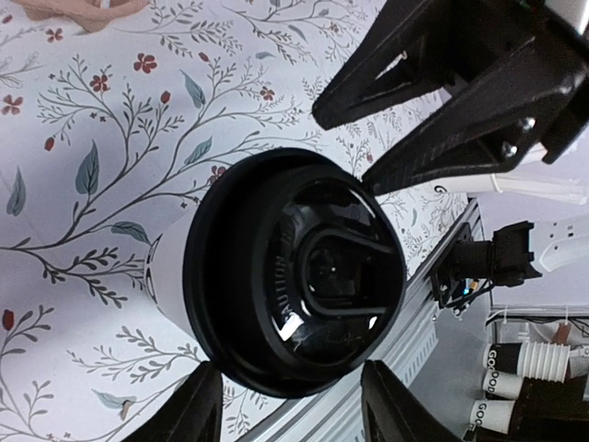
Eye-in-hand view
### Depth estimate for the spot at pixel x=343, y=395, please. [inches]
10.8

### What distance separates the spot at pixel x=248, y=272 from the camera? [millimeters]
78

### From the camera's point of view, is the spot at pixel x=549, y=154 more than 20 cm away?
nope

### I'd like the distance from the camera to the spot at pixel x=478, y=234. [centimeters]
59.4

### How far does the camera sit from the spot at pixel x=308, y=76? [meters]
0.286

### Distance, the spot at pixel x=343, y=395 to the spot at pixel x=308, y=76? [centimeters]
31.5

